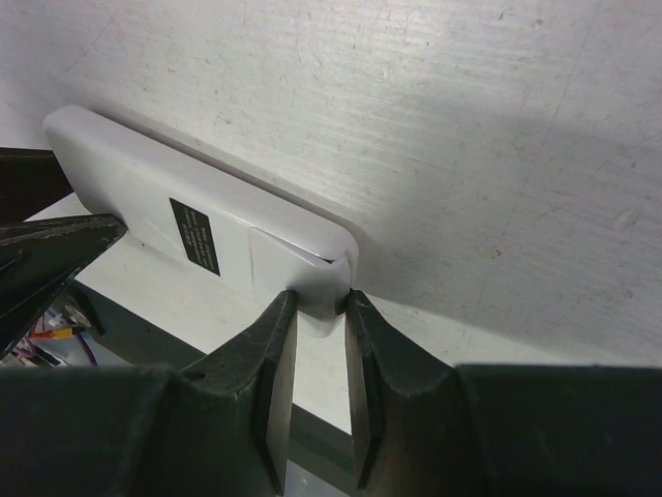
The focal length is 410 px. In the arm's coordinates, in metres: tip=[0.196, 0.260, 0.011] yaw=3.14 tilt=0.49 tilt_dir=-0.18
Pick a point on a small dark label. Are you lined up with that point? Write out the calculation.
Small dark label: pixel (193, 227)
Where the gripper would land: (320, 298)
Error right in the image ~ -0.049 m
Error up in the image ~ 0.018 m
Image right, in the arm's axes = (cos(yaw), sin(yaw)) = (cos(3.14), sin(3.14)) = (-1.000, 0.002)
Image up, in the arm's axes = (-sin(yaw), cos(yaw)) = (-0.002, -1.000)
Move = error right * image right + error up * image up = -0.049 * (-1.000, 0.002) + 0.018 * (-0.002, -1.000) = (0.049, -0.018) m
New position = tip + move = (0.196, 0.260) + (0.049, -0.018) = (0.245, 0.242) m
Distance to move = sqrt(0.049**2 + (-0.018)**2) = 0.052 m
Lined up (within 0.02 m)? 0.052 >= 0.02, so no
